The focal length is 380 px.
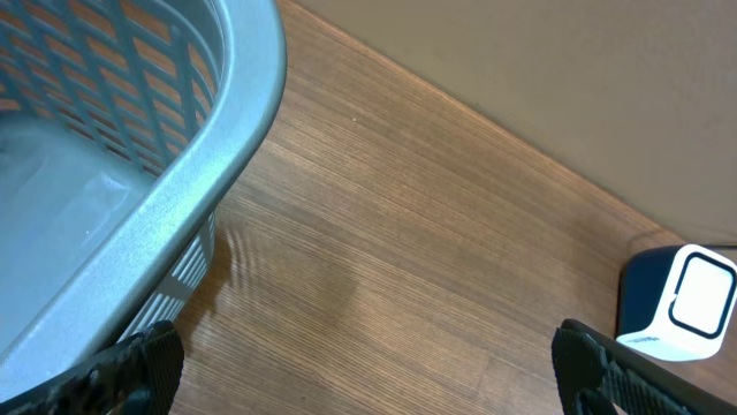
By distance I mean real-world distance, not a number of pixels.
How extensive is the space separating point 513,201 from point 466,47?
193 millimetres

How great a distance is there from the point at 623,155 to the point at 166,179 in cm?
51.3

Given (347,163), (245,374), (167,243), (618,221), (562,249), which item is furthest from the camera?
(618,221)

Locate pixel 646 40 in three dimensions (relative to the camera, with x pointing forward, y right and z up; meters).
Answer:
(0.334, 0.250, 0.151)

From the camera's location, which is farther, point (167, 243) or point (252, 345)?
point (252, 345)

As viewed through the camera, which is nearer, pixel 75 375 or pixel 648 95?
pixel 75 375

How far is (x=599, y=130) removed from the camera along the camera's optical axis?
0.44 m

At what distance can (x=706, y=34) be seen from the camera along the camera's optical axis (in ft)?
1.01

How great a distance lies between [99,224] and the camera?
13.19 inches

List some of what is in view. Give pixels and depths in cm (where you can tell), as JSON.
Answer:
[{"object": "grey mesh basket", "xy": [173, 173]}, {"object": "scanner", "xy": [682, 302], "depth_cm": 39.6}]

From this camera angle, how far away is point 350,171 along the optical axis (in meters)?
0.43

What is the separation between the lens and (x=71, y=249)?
32.3 cm

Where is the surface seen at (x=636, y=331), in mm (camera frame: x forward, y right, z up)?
(416, 299, -138)

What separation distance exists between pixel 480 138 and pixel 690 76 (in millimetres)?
213

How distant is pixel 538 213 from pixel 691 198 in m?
0.19

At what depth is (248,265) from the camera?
36.6 centimetres

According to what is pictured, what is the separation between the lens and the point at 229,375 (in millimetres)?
333

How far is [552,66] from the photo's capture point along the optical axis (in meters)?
0.40
